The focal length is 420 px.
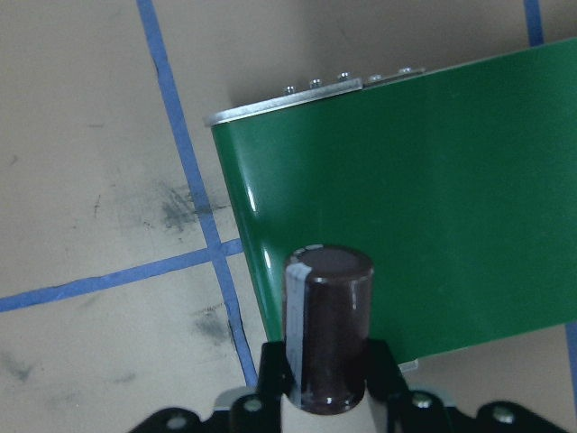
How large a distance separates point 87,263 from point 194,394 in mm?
124

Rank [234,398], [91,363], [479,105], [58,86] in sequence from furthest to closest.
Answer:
[91,363] > [58,86] > [479,105] > [234,398]

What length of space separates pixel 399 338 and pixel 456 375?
11.6 centimetres

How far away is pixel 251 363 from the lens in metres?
0.31

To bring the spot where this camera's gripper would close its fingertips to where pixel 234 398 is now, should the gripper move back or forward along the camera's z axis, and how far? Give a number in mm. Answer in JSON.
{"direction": "back", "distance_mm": 39}

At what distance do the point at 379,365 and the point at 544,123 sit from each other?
0.539 feet

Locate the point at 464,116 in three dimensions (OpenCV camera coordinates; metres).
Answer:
(0.089, -0.051, 0.215)

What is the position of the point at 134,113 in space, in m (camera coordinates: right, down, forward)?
(-0.104, -0.068, 0.275)

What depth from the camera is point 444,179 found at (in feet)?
0.72

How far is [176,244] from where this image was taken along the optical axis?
0.956 feet

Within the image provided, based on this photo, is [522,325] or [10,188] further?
[10,188]

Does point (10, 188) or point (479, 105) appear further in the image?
point (10, 188)

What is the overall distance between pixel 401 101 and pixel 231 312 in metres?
0.18

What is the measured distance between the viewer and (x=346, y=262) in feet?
0.45

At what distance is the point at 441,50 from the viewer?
27.3 centimetres

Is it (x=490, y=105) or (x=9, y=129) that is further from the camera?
(x=9, y=129)

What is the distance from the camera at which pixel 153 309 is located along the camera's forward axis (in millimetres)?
299

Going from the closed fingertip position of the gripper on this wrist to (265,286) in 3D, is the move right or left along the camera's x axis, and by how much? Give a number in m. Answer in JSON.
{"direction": "left", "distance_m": 0.027}

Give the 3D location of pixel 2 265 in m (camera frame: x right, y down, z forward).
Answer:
(-0.203, 0.035, 0.291)

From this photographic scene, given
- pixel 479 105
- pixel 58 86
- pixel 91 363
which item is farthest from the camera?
pixel 91 363

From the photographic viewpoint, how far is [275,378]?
0.425 feet

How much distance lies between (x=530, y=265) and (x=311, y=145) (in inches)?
5.42

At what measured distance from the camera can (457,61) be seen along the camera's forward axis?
27.5 centimetres

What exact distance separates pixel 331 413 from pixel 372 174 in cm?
12.2

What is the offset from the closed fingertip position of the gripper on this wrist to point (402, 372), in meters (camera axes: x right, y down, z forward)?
(0.071, 0.059, 0.154)

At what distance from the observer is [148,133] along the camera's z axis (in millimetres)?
278

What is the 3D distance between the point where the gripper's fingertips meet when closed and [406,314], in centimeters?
8.8
